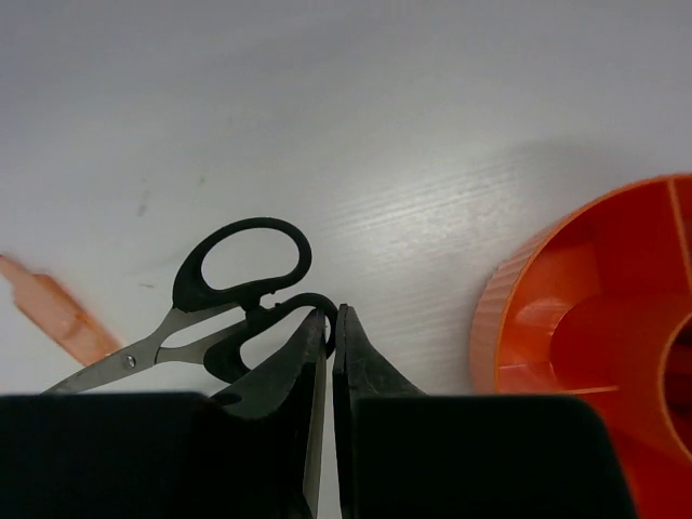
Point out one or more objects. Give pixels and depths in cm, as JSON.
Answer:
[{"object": "black-handled scissors", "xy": [222, 308], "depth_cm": 15.1}, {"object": "orange bowl", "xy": [589, 325], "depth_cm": 18.5}]

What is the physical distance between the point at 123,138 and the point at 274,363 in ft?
0.847

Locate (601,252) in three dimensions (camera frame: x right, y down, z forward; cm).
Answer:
(12.6, -0.5, 21.0)

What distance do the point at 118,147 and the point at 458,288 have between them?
0.242 metres

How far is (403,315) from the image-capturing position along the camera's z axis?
25.3 cm

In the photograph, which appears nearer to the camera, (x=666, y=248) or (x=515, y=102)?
(x=666, y=248)

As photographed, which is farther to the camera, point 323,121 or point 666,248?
point 323,121

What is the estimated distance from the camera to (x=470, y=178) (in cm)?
25.7

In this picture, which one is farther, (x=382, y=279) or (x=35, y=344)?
(x=35, y=344)

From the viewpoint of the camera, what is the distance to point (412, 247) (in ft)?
0.843

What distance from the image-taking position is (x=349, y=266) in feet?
0.853

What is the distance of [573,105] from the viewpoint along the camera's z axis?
255 mm

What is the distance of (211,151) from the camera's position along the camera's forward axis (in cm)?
27.9

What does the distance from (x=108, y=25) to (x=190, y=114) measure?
0.095 m

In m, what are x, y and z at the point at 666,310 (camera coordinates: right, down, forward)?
(0.102, 0.015, 0.135)

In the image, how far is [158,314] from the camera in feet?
0.887

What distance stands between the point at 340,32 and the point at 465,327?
0.204m

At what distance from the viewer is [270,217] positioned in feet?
0.879
